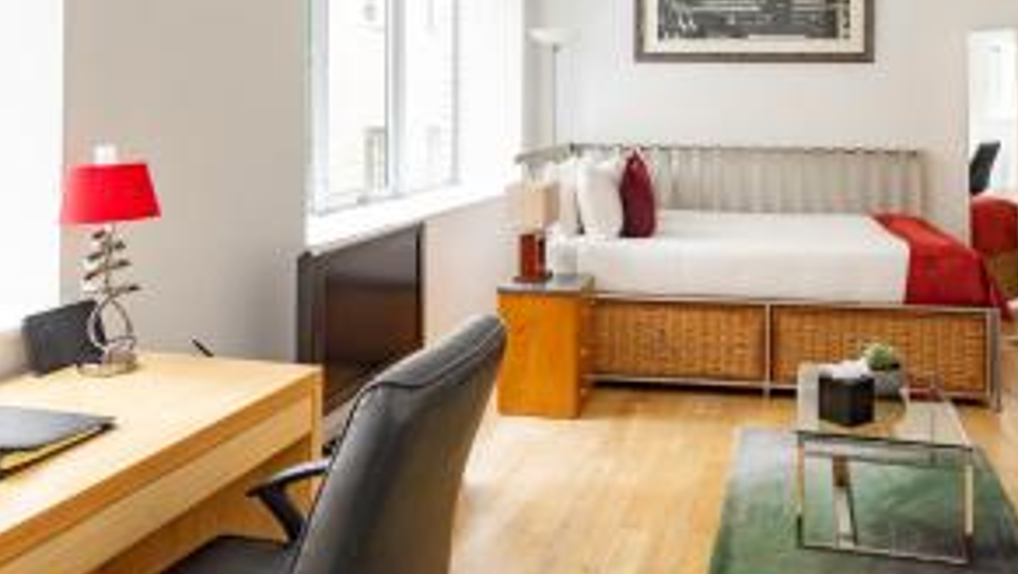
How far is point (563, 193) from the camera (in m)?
4.953
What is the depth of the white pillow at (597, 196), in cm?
485.2
